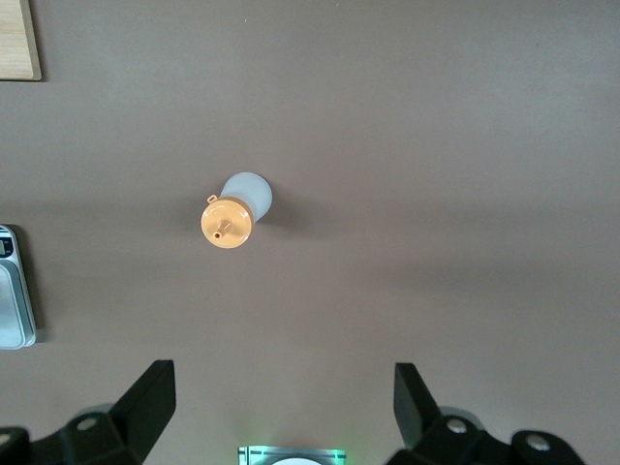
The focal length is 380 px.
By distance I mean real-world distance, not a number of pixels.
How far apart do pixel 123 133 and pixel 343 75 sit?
0.315 metres

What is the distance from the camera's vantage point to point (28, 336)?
23.15 inches

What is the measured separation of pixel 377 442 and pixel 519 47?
0.660 m

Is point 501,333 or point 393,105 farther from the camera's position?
point 501,333

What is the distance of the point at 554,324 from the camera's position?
0.591 metres

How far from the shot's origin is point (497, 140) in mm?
514

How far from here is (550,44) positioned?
47.8 centimetres

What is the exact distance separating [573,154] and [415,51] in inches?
10.38

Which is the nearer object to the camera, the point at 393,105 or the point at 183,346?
the point at 393,105

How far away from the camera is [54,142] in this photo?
1.733ft

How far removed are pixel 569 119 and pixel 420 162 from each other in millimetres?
205

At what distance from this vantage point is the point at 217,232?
385 mm

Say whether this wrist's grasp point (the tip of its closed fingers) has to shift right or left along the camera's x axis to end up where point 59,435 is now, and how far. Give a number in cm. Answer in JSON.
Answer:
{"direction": "left", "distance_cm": 5.8}

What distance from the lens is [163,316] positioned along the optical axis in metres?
0.604

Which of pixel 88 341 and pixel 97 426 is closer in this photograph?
pixel 97 426

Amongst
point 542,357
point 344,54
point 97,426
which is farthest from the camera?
point 542,357

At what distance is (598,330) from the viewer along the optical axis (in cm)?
59.3

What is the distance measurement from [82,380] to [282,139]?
53.8 centimetres

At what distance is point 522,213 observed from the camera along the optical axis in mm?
542

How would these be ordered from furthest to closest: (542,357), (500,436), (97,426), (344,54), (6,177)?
(500,436), (542,357), (6,177), (344,54), (97,426)

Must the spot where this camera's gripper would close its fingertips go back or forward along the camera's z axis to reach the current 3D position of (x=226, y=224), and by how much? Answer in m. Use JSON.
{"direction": "forward", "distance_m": 0.226}

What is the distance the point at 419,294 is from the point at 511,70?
13.22 inches

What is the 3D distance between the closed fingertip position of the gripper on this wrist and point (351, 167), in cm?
40.1

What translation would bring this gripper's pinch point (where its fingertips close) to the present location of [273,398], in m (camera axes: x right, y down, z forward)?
(-0.056, 0.224, 0.481)

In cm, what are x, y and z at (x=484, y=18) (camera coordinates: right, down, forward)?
(21.9, -27.4, 47.2)

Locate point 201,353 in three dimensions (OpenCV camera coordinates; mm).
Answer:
(-184, 198, 622)

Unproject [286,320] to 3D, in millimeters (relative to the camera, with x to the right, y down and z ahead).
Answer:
(-42, 137, 600)
